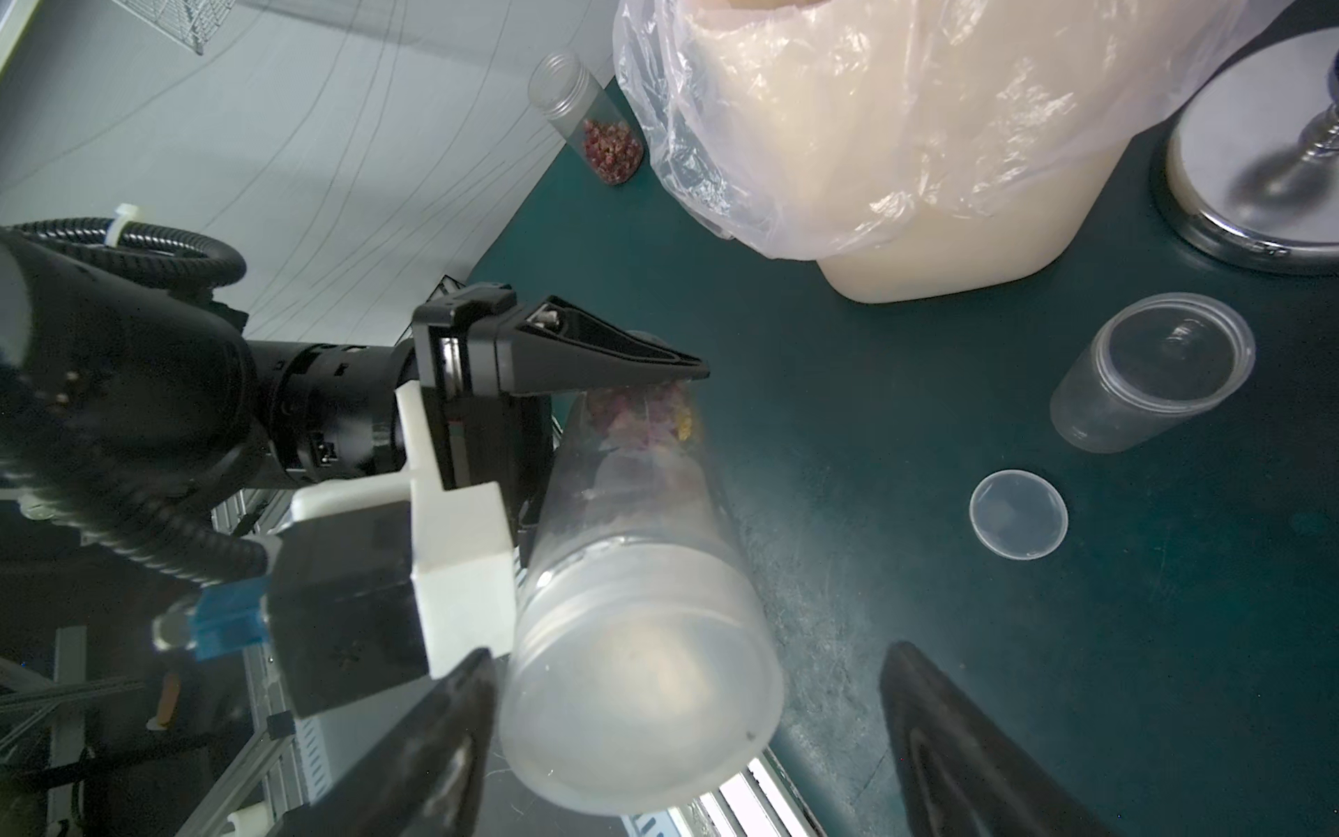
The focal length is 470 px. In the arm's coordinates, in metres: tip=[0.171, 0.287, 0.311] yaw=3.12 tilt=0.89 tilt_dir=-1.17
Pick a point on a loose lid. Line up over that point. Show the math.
Loose lid: pixel (1019, 513)
Where the gripper would land: (689, 674)
Gap right in the image ~ 0.104 m
Gap up in the image ~ 0.057 m
Image right, in the arm's axes = (cos(yaw), sin(yaw)) = (cos(3.12), sin(3.12)) = (-1.000, 0.022)
Image up, in the arm's axes = (-sin(yaw), cos(yaw)) = (-0.022, -1.000)
Move = gap right * image right + gap up * image up = 0.104 * (-1.000, 0.022) + 0.057 * (-0.022, -1.000) = (-0.105, -0.055) m
Target = tip + move = (0.171, 0.287) + (-0.105, -0.055) = (0.066, 0.232) m
Length of the move = sqrt((-0.105)**2 + (-0.055)**2) = 0.119 m
Lined up before moving (within 0.02 m)? 0.119 >= 0.02, so no
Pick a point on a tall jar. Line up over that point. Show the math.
Tall jar: pixel (637, 522)
Where the gripper would land: (689, 674)
Gap right in the image ~ -0.008 m
Gap up in the image ~ 0.028 m
Image right, in the arm's axes = (cos(yaw), sin(yaw)) = (cos(3.12), sin(3.12)) = (-1.000, 0.022)
Image up, in the arm's axes = (-sin(yaw), cos(yaw)) = (-0.022, -1.000)
Move = gap right * image right + gap up * image up = -0.008 * (-1.000, 0.022) + 0.028 * (-0.022, -1.000) = (0.007, -0.028) m
Target = tip + move = (0.171, 0.287) + (0.007, -0.028) = (0.178, 0.259) m
Length of the move = sqrt(0.007**2 + (-0.028)**2) = 0.029 m
Lined up before moving (within 0.02 m)? 0.029 >= 0.02, so no
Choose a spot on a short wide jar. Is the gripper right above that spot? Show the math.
Short wide jar: pixel (1151, 370)
Where the gripper would land: (689, 674)
Gap right in the image ~ 0.157 m
Gap up in the image ~ 0.109 m
Image right, in the arm's axes = (cos(yaw), sin(yaw)) = (cos(3.12), sin(3.12)) = (-1.000, 0.022)
Image up, in the arm's axes = (-sin(yaw), cos(yaw)) = (-0.022, -1.000)
Move = gap right * image right + gap up * image up = 0.157 * (-1.000, 0.022) + 0.109 * (-0.022, -1.000) = (-0.159, -0.106) m
Target = tip + move = (0.171, 0.287) + (-0.159, -0.106) = (0.012, 0.181) m
Length of the move = sqrt((-0.159)**2 + (-0.106)**2) = 0.191 m
Lined up (within 0.02 m)? 0.191 >= 0.02, so no
